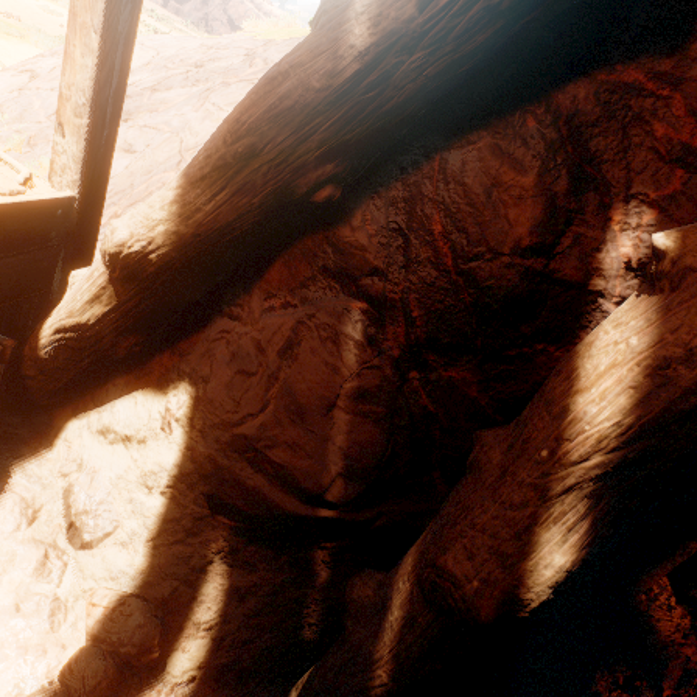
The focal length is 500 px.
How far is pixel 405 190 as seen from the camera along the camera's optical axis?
5.38 ft

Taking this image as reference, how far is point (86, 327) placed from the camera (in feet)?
6.98

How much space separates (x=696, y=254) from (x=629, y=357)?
10.0 inches

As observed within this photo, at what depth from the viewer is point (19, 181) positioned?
7.00 ft

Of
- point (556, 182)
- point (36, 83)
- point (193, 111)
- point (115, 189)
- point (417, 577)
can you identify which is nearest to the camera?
point (556, 182)

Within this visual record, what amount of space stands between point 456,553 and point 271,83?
4.74ft

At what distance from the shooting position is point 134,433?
7.35 feet

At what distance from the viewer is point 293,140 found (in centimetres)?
149

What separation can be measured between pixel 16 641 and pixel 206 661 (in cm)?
71

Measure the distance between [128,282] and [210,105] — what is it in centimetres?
314

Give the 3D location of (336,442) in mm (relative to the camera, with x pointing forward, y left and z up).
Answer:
(1945, 51, -352)

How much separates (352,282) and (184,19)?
3826 cm

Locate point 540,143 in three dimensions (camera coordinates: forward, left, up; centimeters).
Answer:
(146, -56, 61)

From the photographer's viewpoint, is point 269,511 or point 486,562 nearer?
point 486,562

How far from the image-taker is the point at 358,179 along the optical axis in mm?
1720

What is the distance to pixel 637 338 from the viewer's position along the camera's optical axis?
116cm

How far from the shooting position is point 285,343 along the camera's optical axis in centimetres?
193

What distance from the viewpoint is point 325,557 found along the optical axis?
2074 millimetres

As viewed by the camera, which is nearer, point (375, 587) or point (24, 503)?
point (375, 587)

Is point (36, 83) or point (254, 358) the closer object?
point (254, 358)

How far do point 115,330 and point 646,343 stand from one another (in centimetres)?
195

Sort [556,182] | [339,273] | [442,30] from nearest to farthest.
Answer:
[442,30], [556,182], [339,273]

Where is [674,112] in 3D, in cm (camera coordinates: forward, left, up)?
(132, -86, 63)
